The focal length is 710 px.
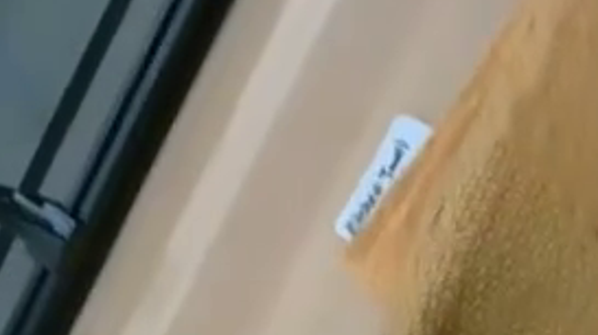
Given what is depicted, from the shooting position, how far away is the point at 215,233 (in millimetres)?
297

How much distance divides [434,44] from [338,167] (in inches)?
2.27

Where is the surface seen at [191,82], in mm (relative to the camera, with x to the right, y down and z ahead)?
(-48, -37, 328)

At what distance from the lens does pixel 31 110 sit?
1.677m

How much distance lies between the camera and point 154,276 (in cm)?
30.8

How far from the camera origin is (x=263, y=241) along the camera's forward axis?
282 millimetres

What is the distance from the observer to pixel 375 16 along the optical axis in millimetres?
288

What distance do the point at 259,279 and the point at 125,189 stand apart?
8.4 centimetres

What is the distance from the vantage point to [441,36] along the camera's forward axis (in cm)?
27.0

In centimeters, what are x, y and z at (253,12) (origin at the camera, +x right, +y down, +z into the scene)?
(-2.0, -6.7, 32.2)

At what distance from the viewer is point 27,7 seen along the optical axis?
5.944ft

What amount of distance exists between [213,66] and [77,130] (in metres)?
1.320

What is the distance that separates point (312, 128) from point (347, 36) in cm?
4.0

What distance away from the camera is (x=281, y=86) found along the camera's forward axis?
0.302 meters
